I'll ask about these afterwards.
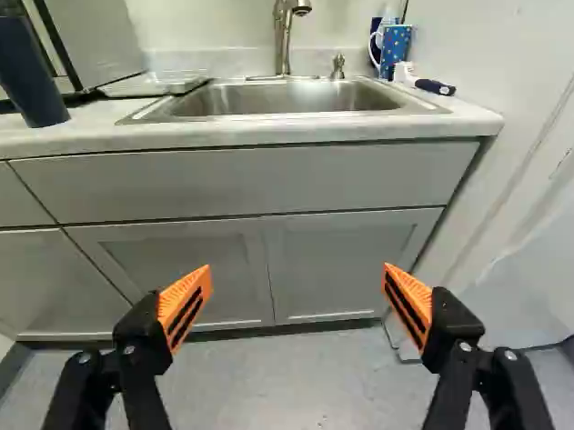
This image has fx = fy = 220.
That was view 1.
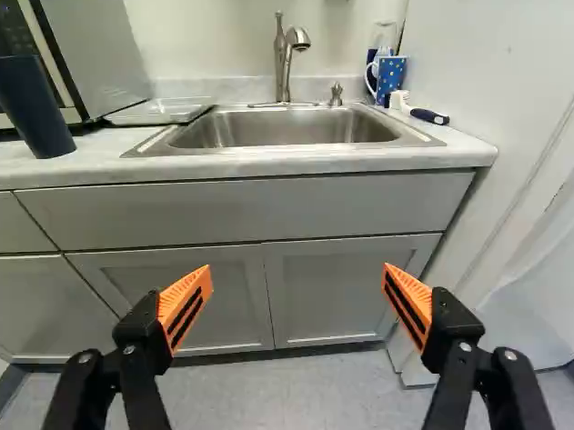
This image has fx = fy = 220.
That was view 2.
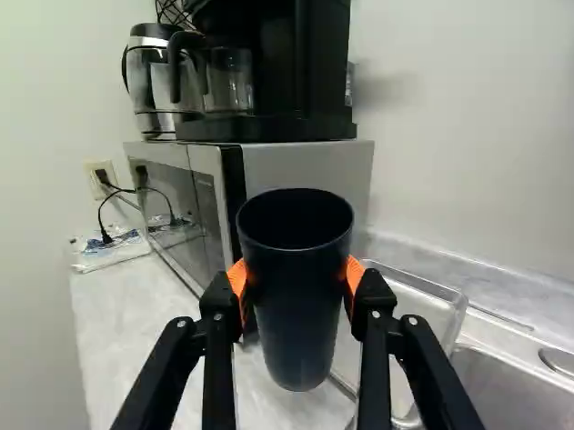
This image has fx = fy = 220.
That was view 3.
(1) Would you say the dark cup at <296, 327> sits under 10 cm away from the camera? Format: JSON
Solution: {"value": false}
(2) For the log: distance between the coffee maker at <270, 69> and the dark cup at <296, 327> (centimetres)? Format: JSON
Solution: {"value_cm": 40.0}
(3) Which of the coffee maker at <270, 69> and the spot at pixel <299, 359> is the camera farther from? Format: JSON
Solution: {"value": "coffee maker at <270, 69>"}
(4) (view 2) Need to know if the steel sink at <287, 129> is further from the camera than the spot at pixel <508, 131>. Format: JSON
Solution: {"value": true}
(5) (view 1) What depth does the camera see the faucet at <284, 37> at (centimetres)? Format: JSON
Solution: {"value_cm": 68.6}
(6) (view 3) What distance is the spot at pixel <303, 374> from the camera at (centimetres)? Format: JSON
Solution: {"value_cm": 17.2}
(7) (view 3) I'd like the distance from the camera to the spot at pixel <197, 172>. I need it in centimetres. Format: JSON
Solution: {"value_cm": 29.2}
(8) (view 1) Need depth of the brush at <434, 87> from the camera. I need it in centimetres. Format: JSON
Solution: {"value_cm": 54.6}
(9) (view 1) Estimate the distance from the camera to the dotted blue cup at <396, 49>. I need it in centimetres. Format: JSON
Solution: {"value_cm": 69.3}
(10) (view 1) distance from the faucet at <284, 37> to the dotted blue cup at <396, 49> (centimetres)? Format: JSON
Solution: {"value_cm": 35.7}
